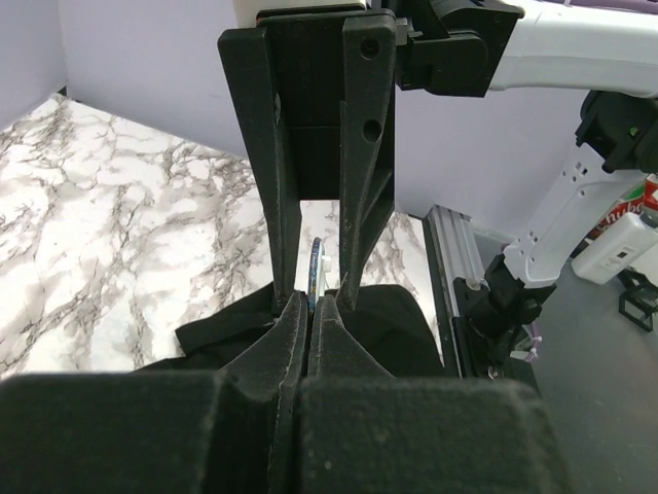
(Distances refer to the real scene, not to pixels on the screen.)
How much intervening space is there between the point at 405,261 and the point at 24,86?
67.1 cm

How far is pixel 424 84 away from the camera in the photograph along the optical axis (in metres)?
0.263

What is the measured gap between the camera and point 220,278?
0.545m

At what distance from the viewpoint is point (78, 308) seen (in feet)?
1.465

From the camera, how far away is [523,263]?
52.5 cm

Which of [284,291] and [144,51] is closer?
[284,291]

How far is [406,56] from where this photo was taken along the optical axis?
24.7 centimetres

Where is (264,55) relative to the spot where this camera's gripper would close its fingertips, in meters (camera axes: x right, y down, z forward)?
(-0.022, -0.102, 0.019)

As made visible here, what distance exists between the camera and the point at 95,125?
0.668 metres

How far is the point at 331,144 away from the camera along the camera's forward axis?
212 millimetres

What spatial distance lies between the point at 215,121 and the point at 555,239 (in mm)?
612

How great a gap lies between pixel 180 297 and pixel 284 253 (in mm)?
364

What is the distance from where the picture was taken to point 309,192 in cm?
23.8

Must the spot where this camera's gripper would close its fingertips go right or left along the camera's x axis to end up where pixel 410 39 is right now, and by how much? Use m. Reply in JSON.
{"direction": "right", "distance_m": 0.054}

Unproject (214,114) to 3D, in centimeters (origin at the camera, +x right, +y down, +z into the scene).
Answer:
(-22.1, -25.8, 75.4)

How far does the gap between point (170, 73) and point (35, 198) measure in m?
0.320

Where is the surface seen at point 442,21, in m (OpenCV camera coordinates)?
(0.068, -0.141, 0.244)

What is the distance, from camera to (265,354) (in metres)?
0.089

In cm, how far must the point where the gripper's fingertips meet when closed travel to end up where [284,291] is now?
3.9

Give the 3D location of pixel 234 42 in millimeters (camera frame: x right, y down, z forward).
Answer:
(-40, -87, 167)

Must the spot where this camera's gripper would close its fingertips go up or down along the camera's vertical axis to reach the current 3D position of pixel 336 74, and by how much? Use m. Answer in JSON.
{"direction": "up", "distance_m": 0.100}

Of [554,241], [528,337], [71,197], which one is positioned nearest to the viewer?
[554,241]

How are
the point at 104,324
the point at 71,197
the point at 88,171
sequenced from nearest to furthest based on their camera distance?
the point at 104,324 < the point at 71,197 < the point at 88,171

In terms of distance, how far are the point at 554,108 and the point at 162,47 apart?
27.14 inches

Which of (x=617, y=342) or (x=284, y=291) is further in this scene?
(x=617, y=342)

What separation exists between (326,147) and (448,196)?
2.264 ft

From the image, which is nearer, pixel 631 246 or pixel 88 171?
pixel 88 171
